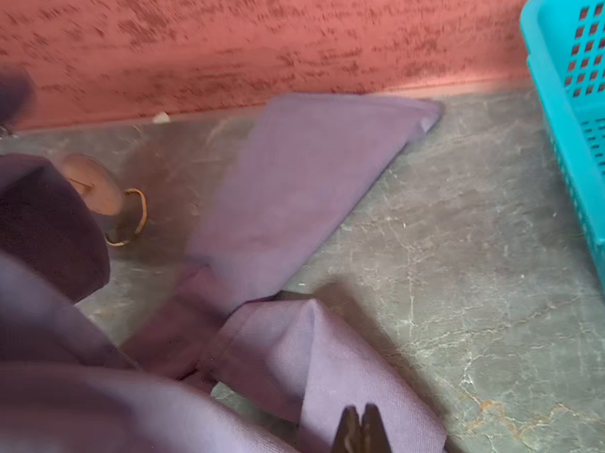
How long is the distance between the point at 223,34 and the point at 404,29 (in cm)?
20.0

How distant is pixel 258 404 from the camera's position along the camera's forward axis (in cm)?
28.8

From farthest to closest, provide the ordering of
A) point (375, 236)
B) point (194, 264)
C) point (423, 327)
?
point (194, 264) > point (375, 236) > point (423, 327)

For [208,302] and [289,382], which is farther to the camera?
[208,302]

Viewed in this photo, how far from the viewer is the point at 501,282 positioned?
0.865ft

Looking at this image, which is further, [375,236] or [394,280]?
[375,236]

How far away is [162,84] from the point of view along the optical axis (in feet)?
1.64

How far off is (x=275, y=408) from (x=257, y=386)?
25mm

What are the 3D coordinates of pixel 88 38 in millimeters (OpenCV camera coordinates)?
(-248, -209, 455)

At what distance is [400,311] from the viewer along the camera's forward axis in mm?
286

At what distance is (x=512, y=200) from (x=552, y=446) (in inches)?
7.28

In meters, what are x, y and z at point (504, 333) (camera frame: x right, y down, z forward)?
(0.161, 0.080, 0.247)

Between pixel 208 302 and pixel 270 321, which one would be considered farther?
pixel 208 302

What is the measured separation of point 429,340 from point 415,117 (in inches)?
8.91

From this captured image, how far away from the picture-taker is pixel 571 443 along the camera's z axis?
204mm

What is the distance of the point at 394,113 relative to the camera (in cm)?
38.0

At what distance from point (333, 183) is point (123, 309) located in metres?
0.26

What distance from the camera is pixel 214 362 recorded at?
0.32 metres

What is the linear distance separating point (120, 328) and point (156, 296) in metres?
0.05

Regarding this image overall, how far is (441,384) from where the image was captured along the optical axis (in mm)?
251

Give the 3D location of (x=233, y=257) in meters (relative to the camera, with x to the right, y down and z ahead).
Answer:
(-0.069, 0.031, 0.376)

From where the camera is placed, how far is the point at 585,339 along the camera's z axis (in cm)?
22.4

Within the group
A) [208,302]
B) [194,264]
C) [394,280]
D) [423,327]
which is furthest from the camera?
[194,264]
